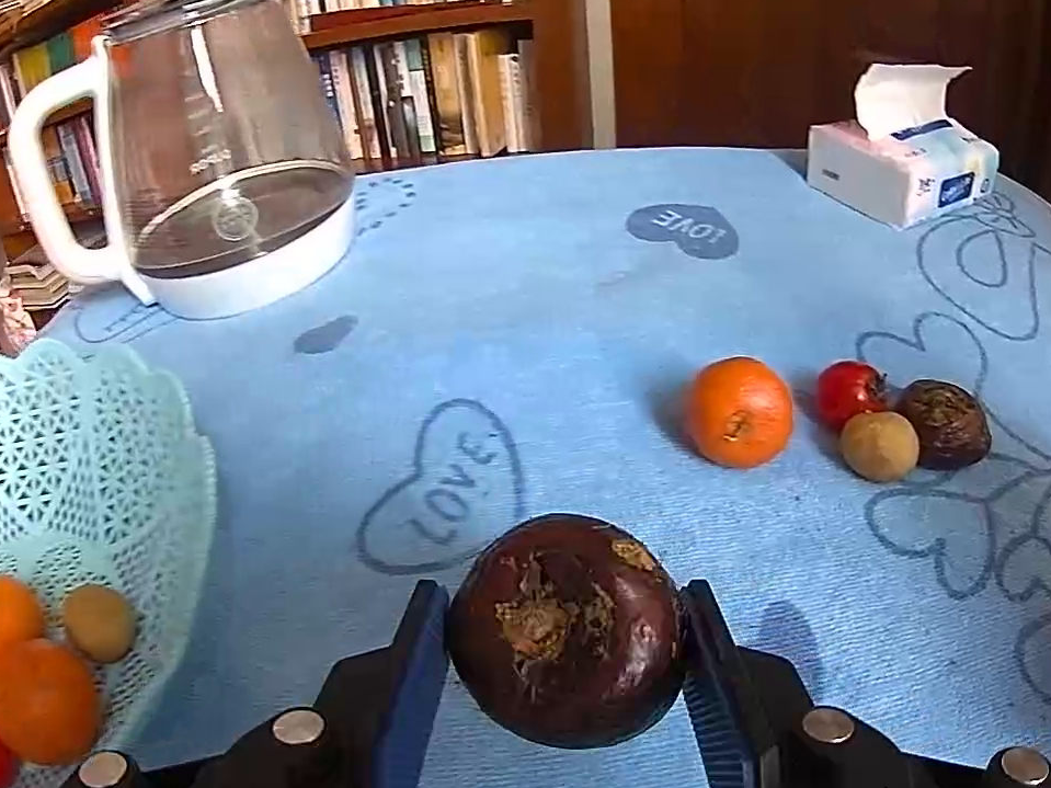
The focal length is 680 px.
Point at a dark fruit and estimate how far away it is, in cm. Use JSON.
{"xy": [564, 627], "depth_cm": 10.6}
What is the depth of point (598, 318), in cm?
31.4
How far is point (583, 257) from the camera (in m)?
0.362
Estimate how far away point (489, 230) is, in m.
0.396
